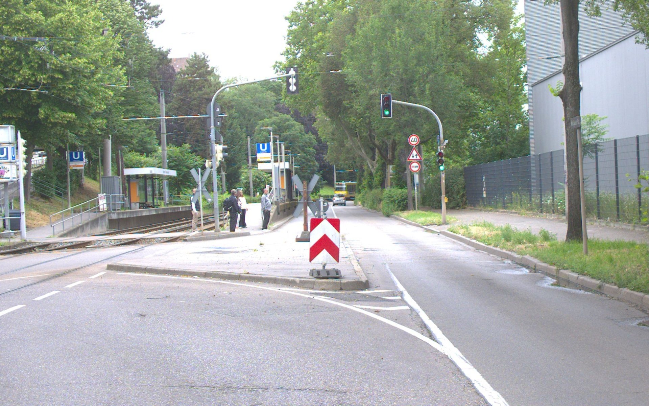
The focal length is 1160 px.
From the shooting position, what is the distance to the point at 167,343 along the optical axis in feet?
39.0

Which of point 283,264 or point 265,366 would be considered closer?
point 265,366

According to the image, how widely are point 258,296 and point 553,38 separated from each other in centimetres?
5264

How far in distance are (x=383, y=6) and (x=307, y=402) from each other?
6469 cm

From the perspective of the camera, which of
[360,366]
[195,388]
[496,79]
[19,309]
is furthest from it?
[496,79]

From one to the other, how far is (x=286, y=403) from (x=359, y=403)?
1.77 feet

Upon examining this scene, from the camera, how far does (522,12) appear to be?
7013 centimetres

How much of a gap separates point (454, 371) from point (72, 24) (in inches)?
1863

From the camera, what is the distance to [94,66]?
180 ft

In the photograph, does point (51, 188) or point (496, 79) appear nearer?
point (51, 188)

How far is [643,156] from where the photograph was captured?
3322 cm

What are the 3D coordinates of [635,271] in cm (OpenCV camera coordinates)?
(471, 109, 1742)

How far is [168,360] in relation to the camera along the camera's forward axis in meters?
10.7

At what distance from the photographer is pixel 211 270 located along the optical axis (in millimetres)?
21065

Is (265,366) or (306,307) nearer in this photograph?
(265,366)

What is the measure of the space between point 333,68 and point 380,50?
9.63 m

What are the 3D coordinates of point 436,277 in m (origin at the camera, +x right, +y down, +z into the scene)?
(2.10, 1.44, 21.19)

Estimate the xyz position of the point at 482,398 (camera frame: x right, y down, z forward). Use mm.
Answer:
(1239, 1527, 8949)

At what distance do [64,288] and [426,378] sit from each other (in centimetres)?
1071

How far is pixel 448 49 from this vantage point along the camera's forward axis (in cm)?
6596

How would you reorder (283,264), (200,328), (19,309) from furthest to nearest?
(283,264) → (19,309) → (200,328)

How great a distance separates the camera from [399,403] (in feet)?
28.1

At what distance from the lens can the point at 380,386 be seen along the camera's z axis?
30.9 ft
